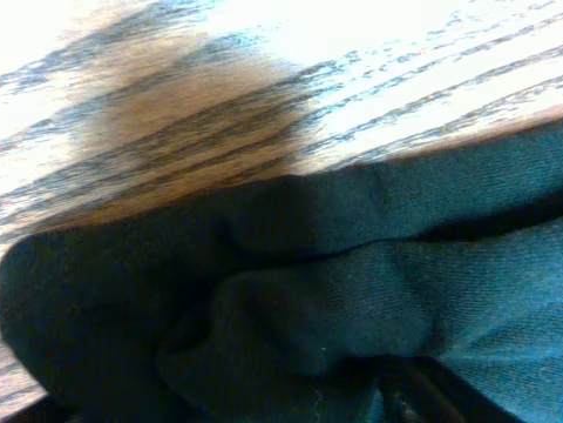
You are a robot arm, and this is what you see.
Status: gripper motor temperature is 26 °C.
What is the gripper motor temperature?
26 °C

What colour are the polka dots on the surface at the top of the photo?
There are no polka dots; the surface has dark streaks of wood grain.

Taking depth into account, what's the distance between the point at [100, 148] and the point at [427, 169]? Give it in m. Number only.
0.073

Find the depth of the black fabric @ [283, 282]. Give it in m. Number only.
0.083

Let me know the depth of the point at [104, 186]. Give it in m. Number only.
0.083

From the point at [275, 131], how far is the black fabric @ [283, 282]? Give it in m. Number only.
0.034

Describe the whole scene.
A dark teal piece of fabric, looking almost black in the shadows, lies creased on a light brown surface with dark wood grain. Bright light reflects off the surface near the top, and a shadow falls across it.

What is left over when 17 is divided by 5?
The remainder is 2.

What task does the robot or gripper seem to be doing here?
Probably handling or folding cloth

